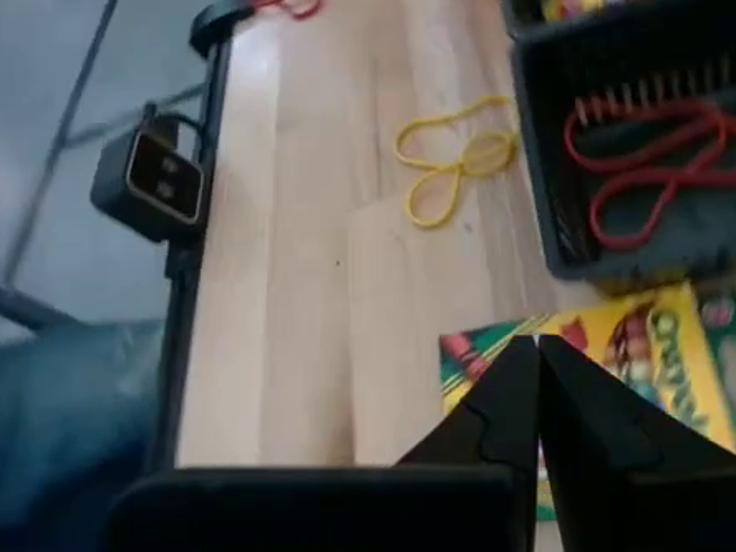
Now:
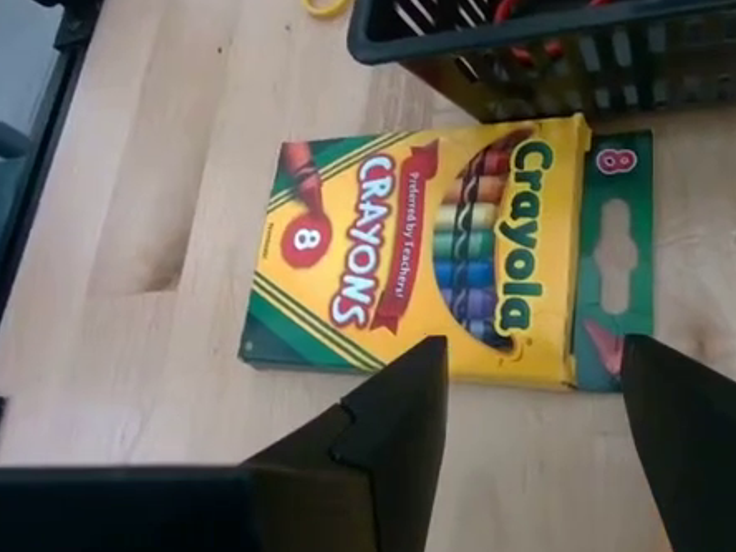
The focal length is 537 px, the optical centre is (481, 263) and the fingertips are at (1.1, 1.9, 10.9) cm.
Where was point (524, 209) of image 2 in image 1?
[672, 361]
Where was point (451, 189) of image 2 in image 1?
[607, 354]
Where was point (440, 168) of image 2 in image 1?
[589, 338]
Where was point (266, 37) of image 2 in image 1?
[378, 248]
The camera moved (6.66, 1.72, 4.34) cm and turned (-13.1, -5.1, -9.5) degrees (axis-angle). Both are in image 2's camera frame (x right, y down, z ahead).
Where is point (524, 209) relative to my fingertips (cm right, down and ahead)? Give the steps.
Same point in image 1: (672, 361)
Lens distortion: small
Corrected for the turn = (672, 361) rotated by (13.1, 5.1, 9.5) degrees = (714, 273)
Disparity in x = 714 - 524 = 190 px
Pixels from centre = 714 - 481 = 233 px
Depth = (focal length · move right - pixels from centre · move ahead) / disparity = (537 · 6.66 - 233 · 4.34) / 190 = (3576.42 - 1011.22) / 190 = 2565.2 / 190 = 13.5 cm
Right of the camera = (x - centre x) · depth / focal length = (524 - 481) · 13.5 / 537 = 1.1 cm
Down from the camera = (y - centre y) · depth / focal length = (209 - 263) · 13.5 / 537 = -1.4 cm
From the fingertips = (right, down, depth) - fingertips = (1.1, -1.4, 13.5) - (1.1, 1.9, 10.9) = (0.0, -3.3, 2.6) cm
If I closed now, would that point be between the fingertips? no
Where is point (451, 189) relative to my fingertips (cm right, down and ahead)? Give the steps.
Same point in image 1: (607, 354)
Lens distortion: small
Corrected for the turn = (607, 354) rotated by (13.1, 5.1, 9.5) degrees = (649, 255)
Disparity in x = 649 - 451 = 198 px
Pixels from centre = 649 - 481 = 168 px
Depth = (focal length · move right - pixels from centre · move ahead) / disparity = (537 · 6.66 - 168 · 4.34) / 198 = (3576.42 - 729.12) / 198 = 2847.3 / 198 = 14.4 cm
Right of the camera = (x - centre x) · depth / focal length = (451 - 481) · 14.4 / 537 = -0.8 cm
Down from the camera = (y - centre y) · depth / focal length = (189 - 263) · 14.4 / 537 = -2.0 cm
From the fingertips = (right, down, depth) - fingertips = (-0.8, -2.0, 14.4) - (1.1, 1.9, 10.9) = (-1.9, -3.9, 3.5) cm
If I closed now, would that point be between the fingertips? no
